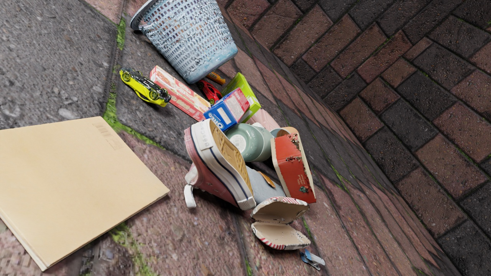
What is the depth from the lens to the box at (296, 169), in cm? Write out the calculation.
Edge pixels: (283, 127), (307, 203)
True span across the view ≈ 17.8 cm
Apparent span = √((307 - 283)² + (203 - 127)²) = 80 px
Focal length ≈ 350 px
Depth = focal length · true span / apparent span = 350 · 17.8 / 80 = 77.9 cm
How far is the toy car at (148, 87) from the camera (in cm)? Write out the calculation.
Edge pixels: (119, 71), (167, 103)
True span across the view ≈ 10.7 cm
Apparent span = √((167 - 119)² + (103 - 71)²) = 58 px
Depth = focal length · true span / apparent span = 350 · 10.7 / 58 = 64.6 cm
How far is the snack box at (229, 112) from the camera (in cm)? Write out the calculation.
Edge pixels: (206, 118), (242, 91)
True span across the view ≈ 10.4 cm
Apparent span = √((242 - 206)² + (118 - 91)²) = 45 px
Depth = focal length · true span / apparent span = 350 · 10.4 / 45 = 80.9 cm
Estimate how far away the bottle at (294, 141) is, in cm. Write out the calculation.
Edge pixels: (292, 126), (306, 173)
True span across the view ≈ 12.2 cm
Apparent span = √((306 - 292)² + (173 - 126)²) = 49 px
Depth = focal length · true span / apparent span = 350 · 12.2 / 49 = 87.1 cm
